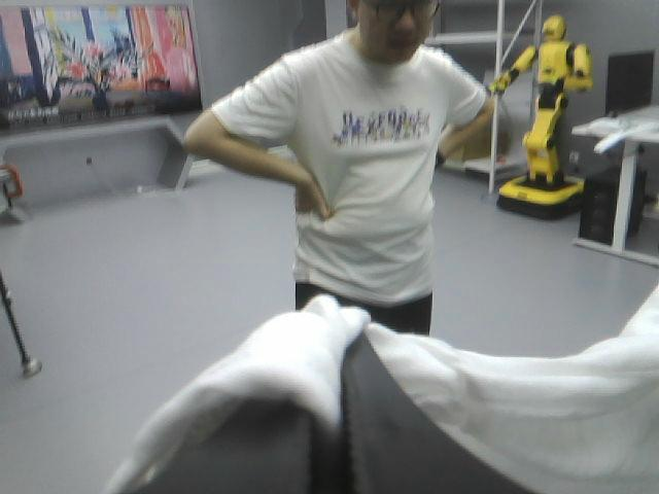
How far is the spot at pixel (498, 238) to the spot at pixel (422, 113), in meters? 2.695 meters.
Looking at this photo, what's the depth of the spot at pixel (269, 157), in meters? 1.080 meters.
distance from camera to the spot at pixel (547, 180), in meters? 4.056 meters.
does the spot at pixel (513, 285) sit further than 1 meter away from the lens Yes.
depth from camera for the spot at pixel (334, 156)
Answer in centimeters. 107.8 centimeters.
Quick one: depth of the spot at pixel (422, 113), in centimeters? 110.7 centimeters.
